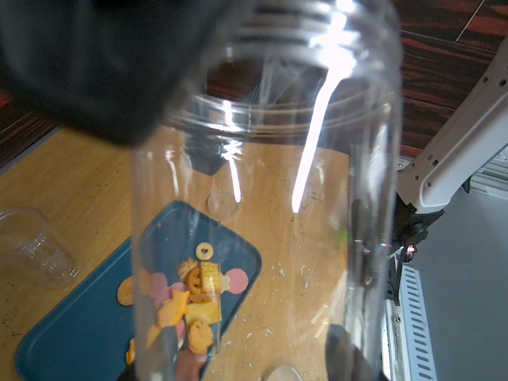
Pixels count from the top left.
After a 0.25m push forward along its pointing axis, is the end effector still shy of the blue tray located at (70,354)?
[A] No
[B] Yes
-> [A]
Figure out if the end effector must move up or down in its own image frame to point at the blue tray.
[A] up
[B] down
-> [B]
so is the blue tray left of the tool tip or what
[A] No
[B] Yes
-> [B]
